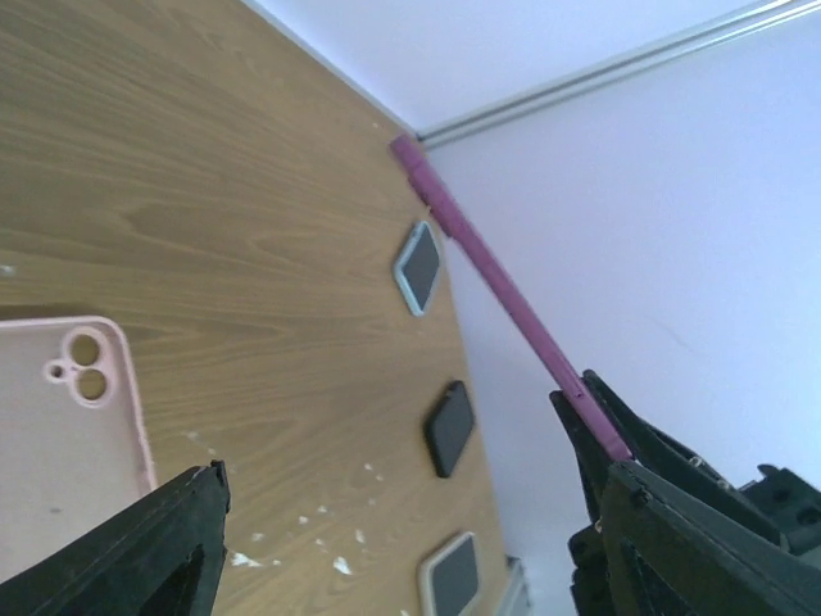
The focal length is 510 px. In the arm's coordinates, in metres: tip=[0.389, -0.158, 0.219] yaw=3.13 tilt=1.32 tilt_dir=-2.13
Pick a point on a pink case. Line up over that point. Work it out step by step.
Pink case: pixel (75, 456)
Going straight down, the gripper lands: left of the image
Offset right in the image ≈ 0.048 m
Offset up in the image ≈ 0.044 m
Image right, in the arm's axes = (cos(yaw), sin(yaw)) = (cos(3.13), sin(3.13)) = (-1.000, 0.012)
Image up, in the arm's axes = (-sin(yaw), cos(yaw)) = (-0.012, -1.000)
Move = offset right * image right + offset up * image up = 0.048 * (-1.000, 0.012) + 0.044 * (-0.012, -1.000) = (-0.049, -0.043) m
Target = tip + move = (0.389, -0.158) + (-0.049, -0.043) = (0.340, -0.201) m
Distance to move = sqrt((-0.049)^2 + (-0.043)^2) = 0.065 m
Already lined up (within 0.02 m)? 0.065 >= 0.02, so no
